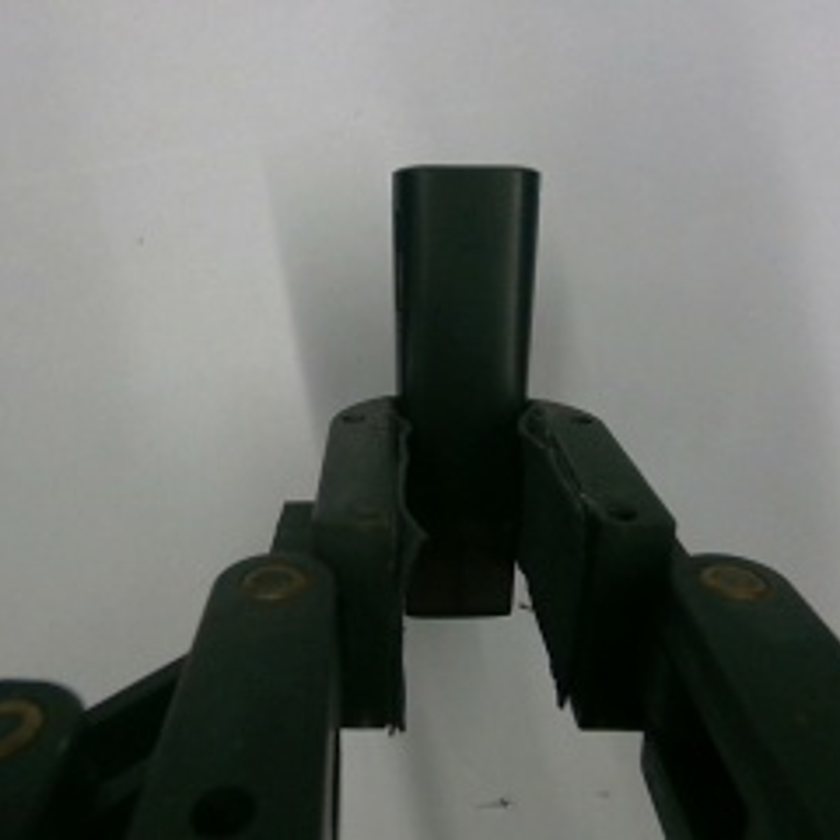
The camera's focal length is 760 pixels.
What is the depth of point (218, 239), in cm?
12.9
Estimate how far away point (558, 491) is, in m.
0.081
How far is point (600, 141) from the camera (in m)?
0.132
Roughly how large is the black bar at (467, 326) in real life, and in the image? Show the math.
Actual size ~ 5.5 cm
Endpoints: (467, 169), (467, 614)
Apparent size = 614 - 169 = 445 px
